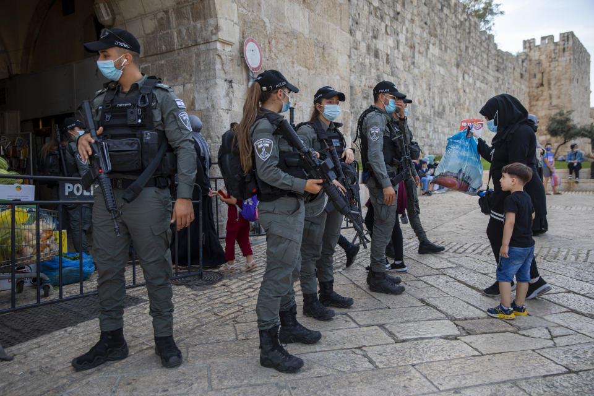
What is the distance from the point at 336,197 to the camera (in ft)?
9.87

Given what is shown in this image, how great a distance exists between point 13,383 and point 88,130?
1543 millimetres

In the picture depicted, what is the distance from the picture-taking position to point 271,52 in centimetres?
788

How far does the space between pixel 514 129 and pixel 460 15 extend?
659 inches

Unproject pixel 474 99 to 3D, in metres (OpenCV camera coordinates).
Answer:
(8.34, -4.64, 20.83)

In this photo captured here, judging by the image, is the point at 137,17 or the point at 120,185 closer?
the point at 120,185

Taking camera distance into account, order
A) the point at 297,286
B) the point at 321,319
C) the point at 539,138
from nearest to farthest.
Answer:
the point at 321,319, the point at 297,286, the point at 539,138

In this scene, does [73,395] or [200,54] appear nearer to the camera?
[73,395]

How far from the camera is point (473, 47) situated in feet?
66.2

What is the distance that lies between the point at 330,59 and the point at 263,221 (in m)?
7.28

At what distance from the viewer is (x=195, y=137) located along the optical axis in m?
5.09

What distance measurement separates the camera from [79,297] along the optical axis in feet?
12.0

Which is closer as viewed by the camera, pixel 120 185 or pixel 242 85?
pixel 120 185

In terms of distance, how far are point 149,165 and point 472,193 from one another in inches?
147

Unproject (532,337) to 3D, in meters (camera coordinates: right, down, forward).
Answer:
(1.64, 0.97, 3.08)

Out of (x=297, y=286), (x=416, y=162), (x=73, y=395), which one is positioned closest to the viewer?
(x=73, y=395)

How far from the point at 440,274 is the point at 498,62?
2293cm

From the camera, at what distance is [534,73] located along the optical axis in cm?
3275

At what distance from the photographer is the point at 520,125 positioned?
13.1 feet

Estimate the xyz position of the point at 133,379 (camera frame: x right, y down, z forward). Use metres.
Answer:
(-0.94, 1.04, 2.53)

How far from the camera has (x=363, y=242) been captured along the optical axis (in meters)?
3.48

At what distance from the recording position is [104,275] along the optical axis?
2.75m

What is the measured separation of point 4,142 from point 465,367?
965 cm
